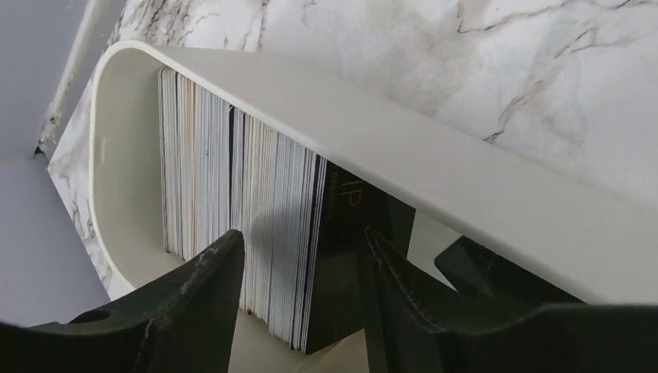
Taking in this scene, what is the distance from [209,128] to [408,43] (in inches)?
3.34

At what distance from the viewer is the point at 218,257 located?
111mm

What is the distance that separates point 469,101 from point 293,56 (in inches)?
3.41

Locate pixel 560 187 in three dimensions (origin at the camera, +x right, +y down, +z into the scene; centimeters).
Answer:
(7.3, 0.0, 12.8)

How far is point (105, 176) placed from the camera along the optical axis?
0.563 feet

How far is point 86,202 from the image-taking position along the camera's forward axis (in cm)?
35.4

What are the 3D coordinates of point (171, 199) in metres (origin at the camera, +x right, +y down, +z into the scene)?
(-0.069, 0.006, 0.179)

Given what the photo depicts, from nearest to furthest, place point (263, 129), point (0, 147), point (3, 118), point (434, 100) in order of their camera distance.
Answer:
point (263, 129), point (434, 100), point (3, 118), point (0, 147)

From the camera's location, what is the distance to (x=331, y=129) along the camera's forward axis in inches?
4.57

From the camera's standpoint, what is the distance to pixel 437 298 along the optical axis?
3.35 inches

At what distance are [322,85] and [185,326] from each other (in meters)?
0.11

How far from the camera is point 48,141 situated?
400mm

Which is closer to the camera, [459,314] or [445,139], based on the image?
[459,314]

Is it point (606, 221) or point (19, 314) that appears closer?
point (606, 221)

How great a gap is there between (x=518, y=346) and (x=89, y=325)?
0.202 ft

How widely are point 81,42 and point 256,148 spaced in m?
0.26

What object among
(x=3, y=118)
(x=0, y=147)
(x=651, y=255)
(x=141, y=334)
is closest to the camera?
(x=141, y=334)

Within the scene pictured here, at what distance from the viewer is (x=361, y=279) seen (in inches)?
5.58

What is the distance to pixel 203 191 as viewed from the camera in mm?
165

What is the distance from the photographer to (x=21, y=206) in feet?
1.32

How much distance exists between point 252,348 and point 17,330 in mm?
125

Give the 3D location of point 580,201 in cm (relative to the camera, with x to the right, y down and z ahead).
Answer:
(7.5, 0.4, 12.2)

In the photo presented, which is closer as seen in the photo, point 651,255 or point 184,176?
point 651,255
